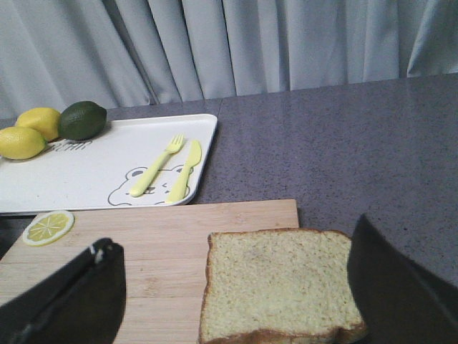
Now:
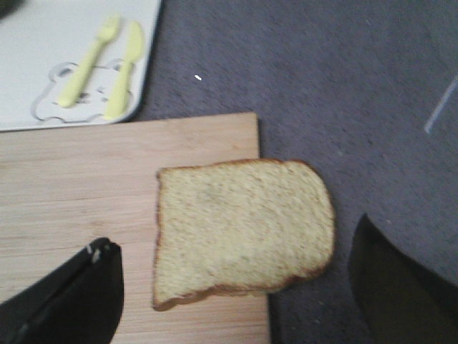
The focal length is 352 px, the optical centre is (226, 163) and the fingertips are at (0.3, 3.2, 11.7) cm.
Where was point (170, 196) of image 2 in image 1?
[219, 254]
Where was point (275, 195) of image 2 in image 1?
[315, 257]
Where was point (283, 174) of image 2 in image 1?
[323, 241]
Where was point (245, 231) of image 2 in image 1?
[288, 285]
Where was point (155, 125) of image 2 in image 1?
[208, 206]
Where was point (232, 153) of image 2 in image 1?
[274, 226]
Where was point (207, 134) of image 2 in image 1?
[252, 214]
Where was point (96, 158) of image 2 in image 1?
[156, 230]
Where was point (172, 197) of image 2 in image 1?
[220, 255]
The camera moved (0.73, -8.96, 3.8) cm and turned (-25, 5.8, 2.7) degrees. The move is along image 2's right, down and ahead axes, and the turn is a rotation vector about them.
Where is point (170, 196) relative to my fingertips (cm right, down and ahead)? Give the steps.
In image 1: (219, 254)
Lens distortion: small
With the camera's turn undone = (219, 254) rotated by (25, -5.8, -2.7) degrees = (184, 99)
Disparity in y = 99 - 196 = -97 px
Pixels from centre = 99 - 163 = -64 px
Depth = (focal length * move down - pixels from centre * move ahead) / disparity = (352 * (-8.96) - (-64) * 3.8) / (-97) = (-3153.92 - (-243.2)) / (-97) = -2910.72 / (-97) = 30.0 cm
Right of the camera = (x - centre x) * depth / focal length = (170 - 226) * 30.0 / 352 = -4.8 cm
Down from the camera = (y - centre y) * depth / focal length = (196 - 163) * 30.0 / 352 = 2.8 cm
Offset = (right, down, depth) - fingertips = (-4.8, 2.8, 30.0) - (0.3, 3.2, 11.7) = (-5.1, -0.4, 18.3) cm
Between the fingers? no
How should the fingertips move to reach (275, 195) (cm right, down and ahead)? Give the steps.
In image 1: (315, 257)
Lens distortion: small
With the camera's turn undone = (315, 257) rotated by (25, -5.8, -2.7) degrees = (277, 97)
Disparity in y = 97 - 195 = -98 px
Pixels from centre = 97 - 163 = -66 px
Depth = (focal length * move down - pixels from centre * move ahead) / disparity = (352 * (-8.96) - (-66) * 3.8) / (-98) = (-3153.92 - (-250.8)) / (-98) = -2903.12 / (-98) = 29.6 cm
Right of the camera = (x - centre x) * depth / focal length = (275 - 226) * 29.6 / 352 = 4.1 cm
Down from the camera = (y - centre y) * depth / focal length = (195 - 163) * 29.6 / 352 = 2.7 cm
Offset = (right, down, depth) - fingertips = (4.1, 2.7, 29.6) - (0.3, 3.2, 11.7) = (3.8, -0.5, 17.9) cm
Between the fingers? no
